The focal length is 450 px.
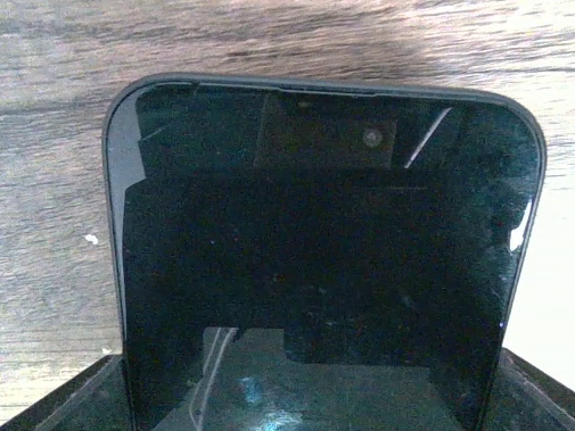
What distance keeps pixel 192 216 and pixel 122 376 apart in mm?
39

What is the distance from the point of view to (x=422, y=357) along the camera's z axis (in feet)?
0.27

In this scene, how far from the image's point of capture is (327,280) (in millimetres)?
78

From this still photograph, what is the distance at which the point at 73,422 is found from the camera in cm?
7.3

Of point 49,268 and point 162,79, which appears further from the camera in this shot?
point 49,268

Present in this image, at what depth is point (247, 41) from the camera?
0.09 m

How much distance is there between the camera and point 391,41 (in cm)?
9.1

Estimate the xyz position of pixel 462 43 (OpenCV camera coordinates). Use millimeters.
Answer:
(36, -36, 90)

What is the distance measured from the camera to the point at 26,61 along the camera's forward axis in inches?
3.69

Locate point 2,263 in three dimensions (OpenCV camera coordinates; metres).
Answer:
(-0.067, 0.011, 0.107)

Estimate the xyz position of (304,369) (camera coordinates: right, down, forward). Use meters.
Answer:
(0.003, 0.029, 0.084)

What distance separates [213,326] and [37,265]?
0.05 m

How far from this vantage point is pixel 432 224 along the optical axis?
0.246 feet

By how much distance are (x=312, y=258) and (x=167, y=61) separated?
5.1 centimetres

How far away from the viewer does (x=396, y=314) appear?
8.0cm

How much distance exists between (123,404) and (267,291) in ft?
0.13

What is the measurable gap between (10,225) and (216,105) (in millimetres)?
65

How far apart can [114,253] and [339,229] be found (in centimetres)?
4.0

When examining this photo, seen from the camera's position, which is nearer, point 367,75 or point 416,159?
point 416,159

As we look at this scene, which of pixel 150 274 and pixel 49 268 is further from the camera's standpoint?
pixel 49 268

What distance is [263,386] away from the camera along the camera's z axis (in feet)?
0.28
